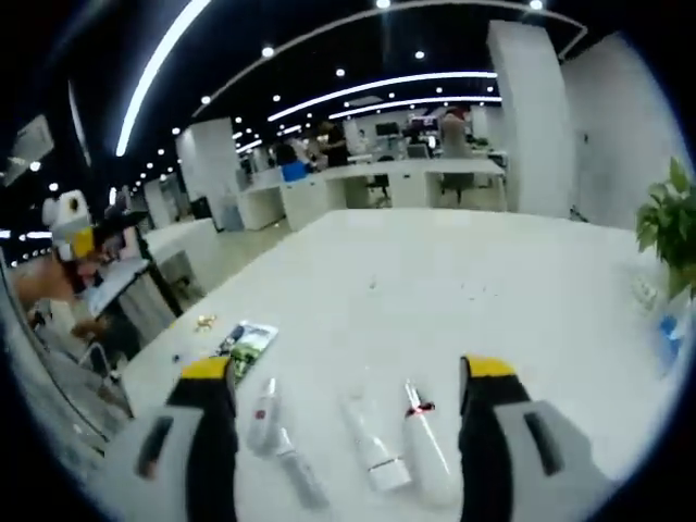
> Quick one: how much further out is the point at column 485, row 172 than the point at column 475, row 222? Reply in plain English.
Something like 1.00 m.
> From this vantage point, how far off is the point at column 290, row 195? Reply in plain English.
It's about 2.94 m away.
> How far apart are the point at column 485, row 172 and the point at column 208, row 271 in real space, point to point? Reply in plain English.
roughly 2.81 m
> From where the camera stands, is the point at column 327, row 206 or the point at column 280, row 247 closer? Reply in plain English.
The point at column 280, row 247, it seems.
